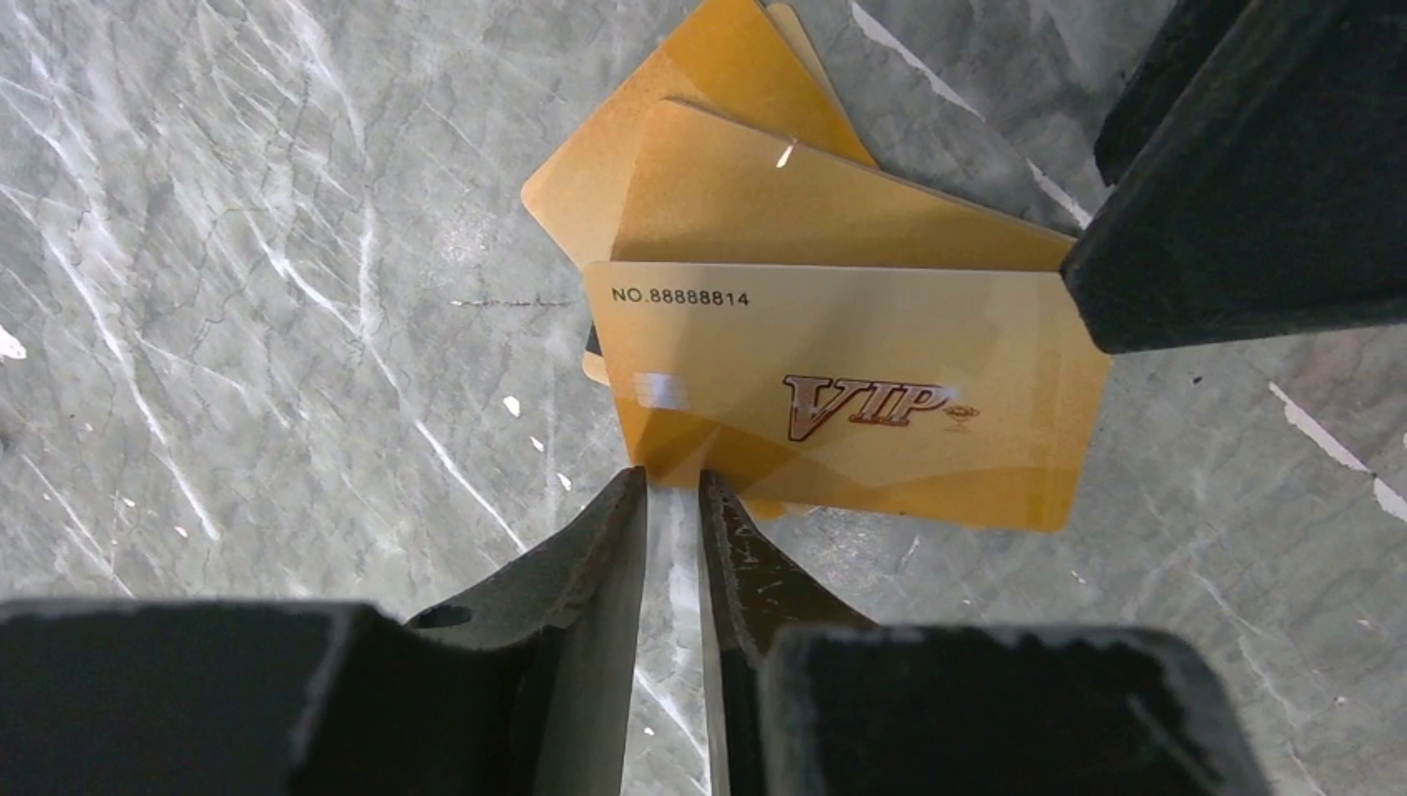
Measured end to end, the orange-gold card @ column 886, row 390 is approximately 91 mm.
